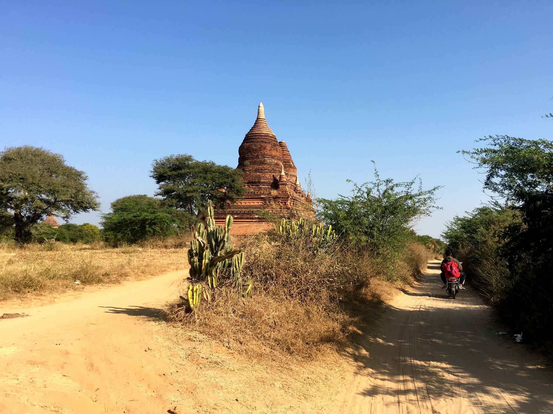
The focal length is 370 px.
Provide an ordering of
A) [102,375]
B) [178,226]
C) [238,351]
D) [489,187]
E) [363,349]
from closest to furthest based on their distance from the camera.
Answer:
[102,375] < [238,351] < [363,349] < [489,187] < [178,226]

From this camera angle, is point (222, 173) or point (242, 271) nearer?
point (242, 271)

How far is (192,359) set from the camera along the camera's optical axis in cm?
462

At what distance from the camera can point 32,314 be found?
6.41m

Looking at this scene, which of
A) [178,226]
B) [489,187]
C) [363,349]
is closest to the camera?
[363,349]

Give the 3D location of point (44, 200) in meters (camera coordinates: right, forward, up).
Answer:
(-11.50, 18.23, 0.30)

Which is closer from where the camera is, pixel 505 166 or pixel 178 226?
pixel 505 166

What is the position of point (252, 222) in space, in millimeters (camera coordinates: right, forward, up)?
(-1583, 24406, -1028)

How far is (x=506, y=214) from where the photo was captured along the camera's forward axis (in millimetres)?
13531

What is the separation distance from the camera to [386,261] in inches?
471

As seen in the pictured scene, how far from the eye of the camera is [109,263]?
464 inches

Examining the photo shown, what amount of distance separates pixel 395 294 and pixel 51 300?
29.9 feet

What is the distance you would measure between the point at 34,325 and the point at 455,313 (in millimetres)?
8589

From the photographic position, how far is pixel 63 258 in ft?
39.4

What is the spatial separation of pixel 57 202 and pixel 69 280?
1191 centimetres

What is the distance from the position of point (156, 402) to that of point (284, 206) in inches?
773

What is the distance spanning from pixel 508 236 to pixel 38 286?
967 centimetres

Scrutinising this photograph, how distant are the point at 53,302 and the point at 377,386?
6529 millimetres

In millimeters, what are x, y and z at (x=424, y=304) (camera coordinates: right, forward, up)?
(4050, 10078, -2669)

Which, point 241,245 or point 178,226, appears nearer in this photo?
point 241,245

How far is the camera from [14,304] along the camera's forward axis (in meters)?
7.03

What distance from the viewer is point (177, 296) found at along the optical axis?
812cm

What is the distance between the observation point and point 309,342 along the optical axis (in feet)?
18.0
